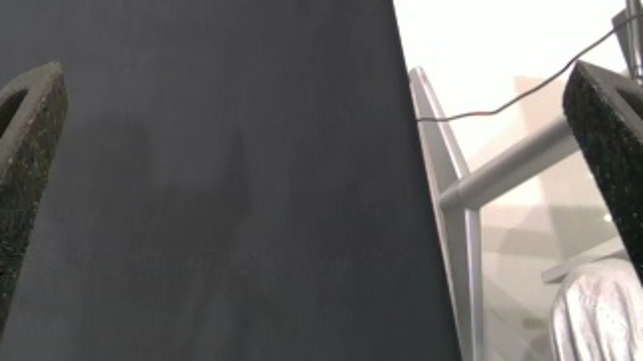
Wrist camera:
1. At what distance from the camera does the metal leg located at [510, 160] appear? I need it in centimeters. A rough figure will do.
around 106 cm
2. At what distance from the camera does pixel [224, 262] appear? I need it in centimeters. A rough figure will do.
around 43 cm
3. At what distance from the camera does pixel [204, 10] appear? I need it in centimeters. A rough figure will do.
around 50 cm
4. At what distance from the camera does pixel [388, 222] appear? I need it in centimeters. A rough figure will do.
around 49 cm
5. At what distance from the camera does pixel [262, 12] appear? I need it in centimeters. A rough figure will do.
around 51 cm
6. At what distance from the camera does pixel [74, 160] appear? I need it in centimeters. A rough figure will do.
around 42 cm
